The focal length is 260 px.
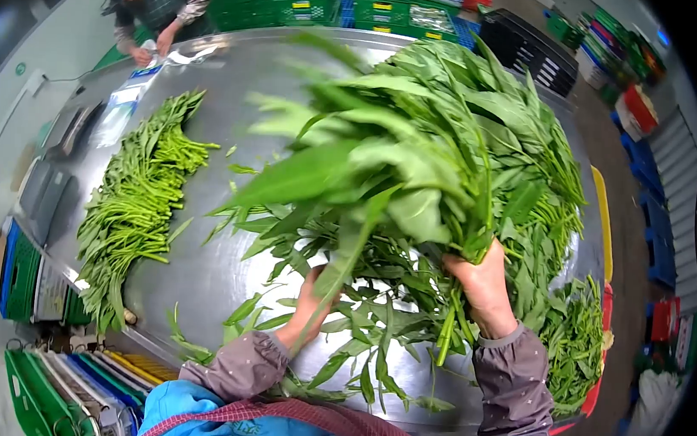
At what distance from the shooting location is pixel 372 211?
0.164 m

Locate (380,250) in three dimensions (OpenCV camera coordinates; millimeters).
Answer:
(63, 62, 504)

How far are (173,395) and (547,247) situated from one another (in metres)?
0.631

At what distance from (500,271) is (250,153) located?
591 millimetres

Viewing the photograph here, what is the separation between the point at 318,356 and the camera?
0.444 m

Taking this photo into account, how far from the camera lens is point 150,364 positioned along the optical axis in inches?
35.46

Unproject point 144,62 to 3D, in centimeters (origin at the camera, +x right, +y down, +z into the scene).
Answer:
(-86.5, -71.8, 72.5)

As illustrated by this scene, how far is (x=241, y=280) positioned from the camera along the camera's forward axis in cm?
49.2

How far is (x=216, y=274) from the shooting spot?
19.47 inches

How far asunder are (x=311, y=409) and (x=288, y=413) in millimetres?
38

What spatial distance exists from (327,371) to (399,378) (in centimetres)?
14.2

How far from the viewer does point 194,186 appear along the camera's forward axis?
1.880 ft

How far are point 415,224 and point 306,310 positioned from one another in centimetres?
25.9

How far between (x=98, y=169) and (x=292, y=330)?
3.158 ft

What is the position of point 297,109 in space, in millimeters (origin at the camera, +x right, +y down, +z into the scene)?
(-47, -104, 231)

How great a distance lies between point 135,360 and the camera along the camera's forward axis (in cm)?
84.7

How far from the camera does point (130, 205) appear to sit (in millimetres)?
451

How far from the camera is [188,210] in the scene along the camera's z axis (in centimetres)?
55.4
